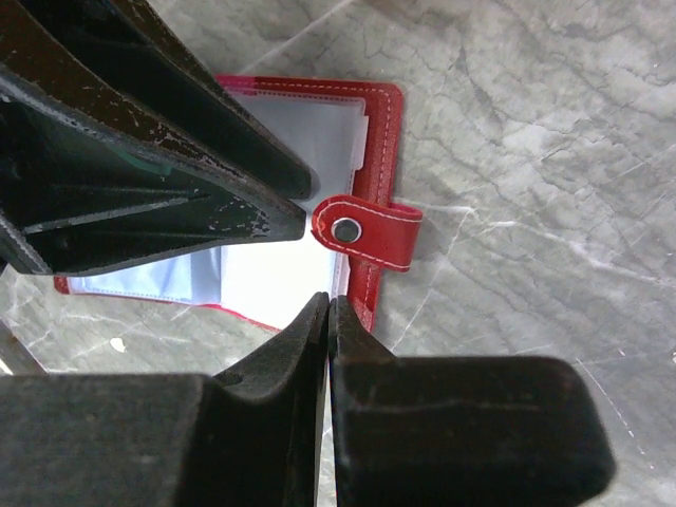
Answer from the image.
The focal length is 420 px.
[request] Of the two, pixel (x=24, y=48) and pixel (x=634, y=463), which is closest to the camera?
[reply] pixel (x=24, y=48)
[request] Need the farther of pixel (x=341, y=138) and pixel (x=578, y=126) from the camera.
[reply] pixel (x=341, y=138)
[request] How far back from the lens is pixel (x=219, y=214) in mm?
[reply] 130 millimetres
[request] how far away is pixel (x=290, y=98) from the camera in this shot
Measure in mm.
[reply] 158 millimetres
